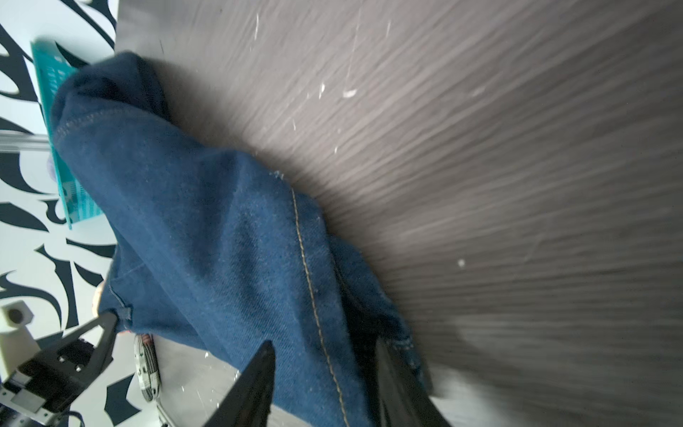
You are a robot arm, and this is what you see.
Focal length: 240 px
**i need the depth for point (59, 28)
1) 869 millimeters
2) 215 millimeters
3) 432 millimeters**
3) 432 millimeters

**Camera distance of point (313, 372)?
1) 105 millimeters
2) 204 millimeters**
1) 105 millimeters

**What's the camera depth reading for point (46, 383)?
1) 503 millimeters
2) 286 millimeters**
2) 286 millimeters

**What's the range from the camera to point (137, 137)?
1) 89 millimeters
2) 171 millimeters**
2) 171 millimeters

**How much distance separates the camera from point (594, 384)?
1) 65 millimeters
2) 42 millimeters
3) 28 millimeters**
1) 65 millimeters

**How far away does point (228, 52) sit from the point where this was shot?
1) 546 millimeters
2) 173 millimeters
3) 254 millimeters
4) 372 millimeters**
2) 173 millimeters

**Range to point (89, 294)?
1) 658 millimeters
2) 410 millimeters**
1) 658 millimeters

